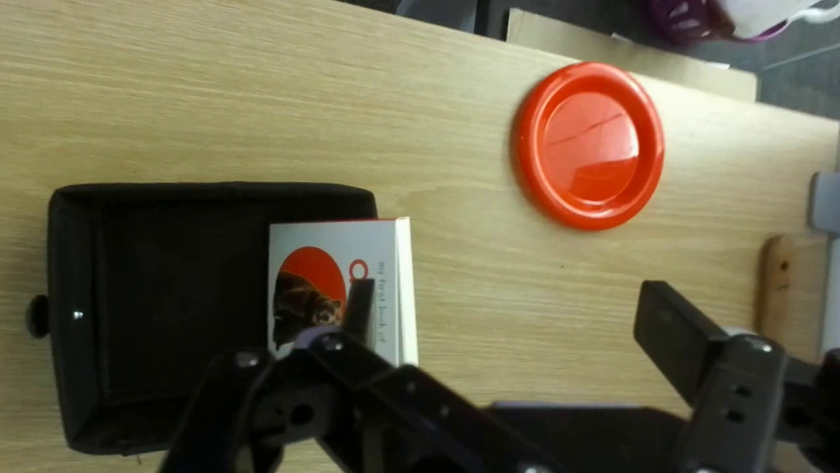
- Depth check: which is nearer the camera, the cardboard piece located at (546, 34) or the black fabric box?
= black fabric box
